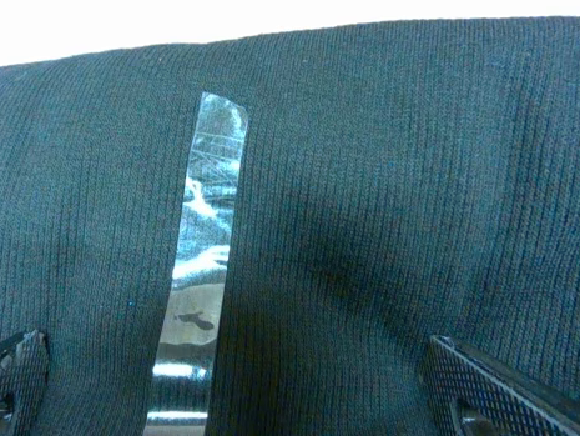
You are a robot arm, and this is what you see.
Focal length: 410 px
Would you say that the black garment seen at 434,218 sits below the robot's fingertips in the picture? No.
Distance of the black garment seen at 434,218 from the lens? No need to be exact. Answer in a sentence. The camera sees the black garment seen at 434,218 at a depth of 103 mm.
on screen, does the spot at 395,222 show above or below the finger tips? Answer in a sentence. The spot at 395,222 appears above the finger tips in the photo.
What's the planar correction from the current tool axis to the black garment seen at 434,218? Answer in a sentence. In the gripper's own frame, pointing the fingers straight at the black garment seen at 434,218 calls for a shift of 51 mm right and 27 mm up.
